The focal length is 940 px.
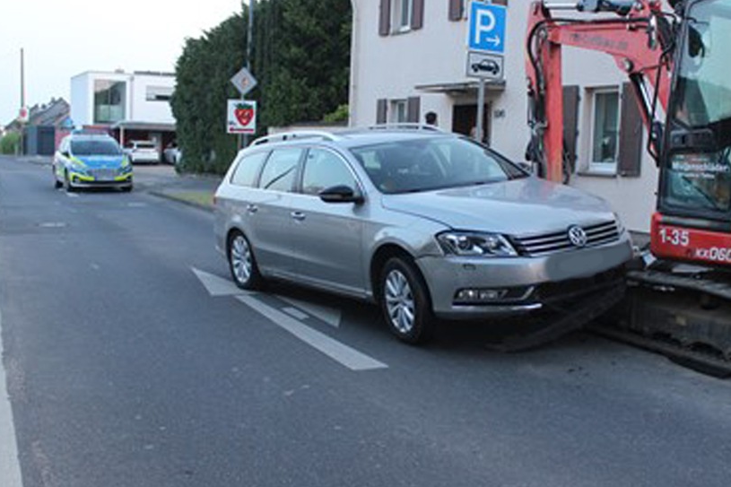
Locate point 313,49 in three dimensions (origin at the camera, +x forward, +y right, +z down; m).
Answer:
(28.51, -1.56, -5.86)

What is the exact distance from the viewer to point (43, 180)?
3378 centimetres

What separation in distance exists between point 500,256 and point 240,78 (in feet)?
53.4

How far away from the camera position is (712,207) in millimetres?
6838

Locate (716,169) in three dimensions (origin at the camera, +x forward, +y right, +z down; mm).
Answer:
(6774, 2583, -543)

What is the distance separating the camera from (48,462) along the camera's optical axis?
196 inches

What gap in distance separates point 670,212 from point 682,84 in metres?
0.99

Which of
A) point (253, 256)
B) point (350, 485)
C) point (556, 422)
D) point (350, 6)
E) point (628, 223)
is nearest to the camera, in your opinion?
point (350, 485)

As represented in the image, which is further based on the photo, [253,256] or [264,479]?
[253,256]

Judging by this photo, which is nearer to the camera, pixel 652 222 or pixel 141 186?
pixel 652 222

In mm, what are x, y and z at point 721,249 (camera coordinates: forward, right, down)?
(6739, 2612, 46)

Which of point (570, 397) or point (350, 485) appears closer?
point (350, 485)

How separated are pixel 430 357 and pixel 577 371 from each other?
1.13 m

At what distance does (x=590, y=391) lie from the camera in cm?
626

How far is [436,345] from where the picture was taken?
7.53 metres

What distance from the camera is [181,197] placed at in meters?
23.1

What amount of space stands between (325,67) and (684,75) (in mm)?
22260

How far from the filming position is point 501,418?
18.5 feet

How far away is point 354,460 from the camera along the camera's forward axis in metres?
4.93

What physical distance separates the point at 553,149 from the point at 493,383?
3628mm

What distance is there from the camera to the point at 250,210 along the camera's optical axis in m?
9.95

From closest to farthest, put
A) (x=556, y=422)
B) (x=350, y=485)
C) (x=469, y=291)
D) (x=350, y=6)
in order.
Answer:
(x=350, y=485), (x=556, y=422), (x=469, y=291), (x=350, y=6)

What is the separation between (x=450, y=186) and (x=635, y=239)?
17.0 ft
